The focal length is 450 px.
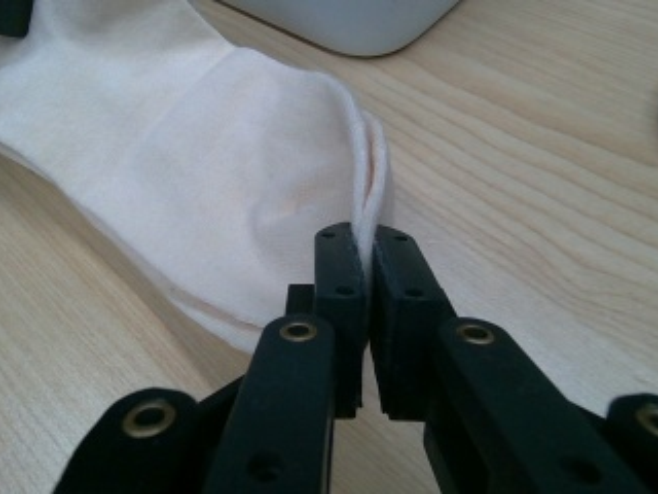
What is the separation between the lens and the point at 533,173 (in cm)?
16.1

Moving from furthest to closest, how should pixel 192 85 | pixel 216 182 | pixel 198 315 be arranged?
pixel 192 85, pixel 216 182, pixel 198 315

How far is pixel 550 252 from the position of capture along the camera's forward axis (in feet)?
0.473

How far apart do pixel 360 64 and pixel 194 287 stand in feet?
0.418

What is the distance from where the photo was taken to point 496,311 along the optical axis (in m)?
0.134

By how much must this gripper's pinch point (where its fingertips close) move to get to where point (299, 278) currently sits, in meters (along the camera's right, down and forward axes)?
(-0.016, 0.002, 0.011)

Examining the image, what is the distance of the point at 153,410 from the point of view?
58 millimetres

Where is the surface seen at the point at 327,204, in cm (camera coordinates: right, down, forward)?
(0.0, -1.3, 13.6)

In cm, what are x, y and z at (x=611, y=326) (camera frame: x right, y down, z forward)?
(8.2, 2.3, 13.0)

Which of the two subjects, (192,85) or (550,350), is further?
(192,85)

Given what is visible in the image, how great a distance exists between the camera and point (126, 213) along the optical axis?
148mm

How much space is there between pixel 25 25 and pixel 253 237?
0.427 ft

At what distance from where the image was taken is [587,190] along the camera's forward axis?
0.156 metres

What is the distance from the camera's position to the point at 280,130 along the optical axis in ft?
0.506

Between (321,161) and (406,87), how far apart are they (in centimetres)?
6.9

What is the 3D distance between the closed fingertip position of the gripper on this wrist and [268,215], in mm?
41

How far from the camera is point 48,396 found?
4.99 inches

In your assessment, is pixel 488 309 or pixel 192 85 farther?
pixel 192 85

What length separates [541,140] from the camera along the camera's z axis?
0.554 ft

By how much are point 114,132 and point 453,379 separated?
0.155m

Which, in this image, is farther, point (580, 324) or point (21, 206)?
point (21, 206)

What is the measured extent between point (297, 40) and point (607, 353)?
0.177m

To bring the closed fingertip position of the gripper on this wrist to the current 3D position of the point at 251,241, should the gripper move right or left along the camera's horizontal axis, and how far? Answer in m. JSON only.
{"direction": "left", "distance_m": 0.031}

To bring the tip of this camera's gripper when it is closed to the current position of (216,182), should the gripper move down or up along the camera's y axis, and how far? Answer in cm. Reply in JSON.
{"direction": "up", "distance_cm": 2.8}

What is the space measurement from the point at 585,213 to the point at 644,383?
2.24 inches

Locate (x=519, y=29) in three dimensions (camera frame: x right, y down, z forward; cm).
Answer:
(8.7, -10.0, 20.5)

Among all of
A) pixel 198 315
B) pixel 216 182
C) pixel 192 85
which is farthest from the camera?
pixel 192 85
